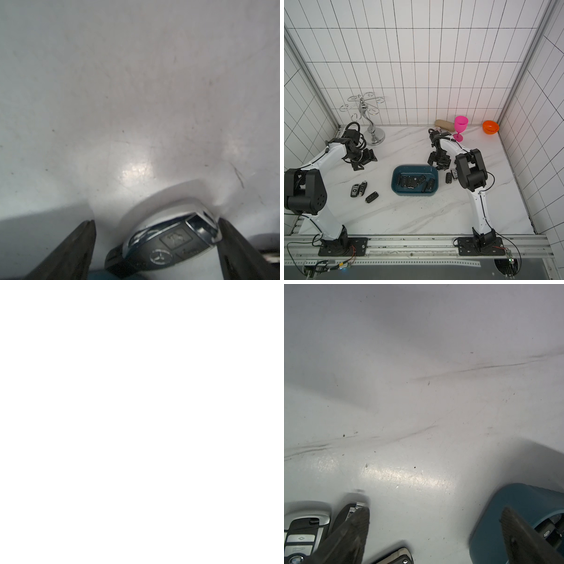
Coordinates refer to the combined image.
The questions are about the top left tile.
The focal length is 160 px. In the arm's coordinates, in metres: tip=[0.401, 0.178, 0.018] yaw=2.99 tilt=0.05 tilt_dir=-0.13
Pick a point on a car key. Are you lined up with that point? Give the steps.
Car key: at (169, 239)
Where the gripper would land: (157, 229)
Offset right in the picture ~ 0.007 m
Offset up in the picture ~ 0.006 m, ignoring height (the point only appears below the landing spot because of the viewpoint)
Picture right, in the arm's axes = (cos(yaw), sin(yaw)) = (cos(2.99), sin(2.99)) = (-0.989, 0.151)
Picture up, in the arm's axes = (-sin(yaw), cos(yaw)) = (-0.151, -0.989)
Move = offset right * picture right + offset up * picture up = 0.007 * (-0.989, 0.151) + 0.006 * (-0.151, -0.989) = (-0.008, -0.005) m
Goal = tip + move = (0.401, 0.178) + (-0.008, -0.005) = (0.393, 0.173) m
Length of the move = sqrt((-0.008)**2 + (-0.005)**2) = 0.009 m
Lined up (within 0.02 m)? 0.009 < 0.02, so yes
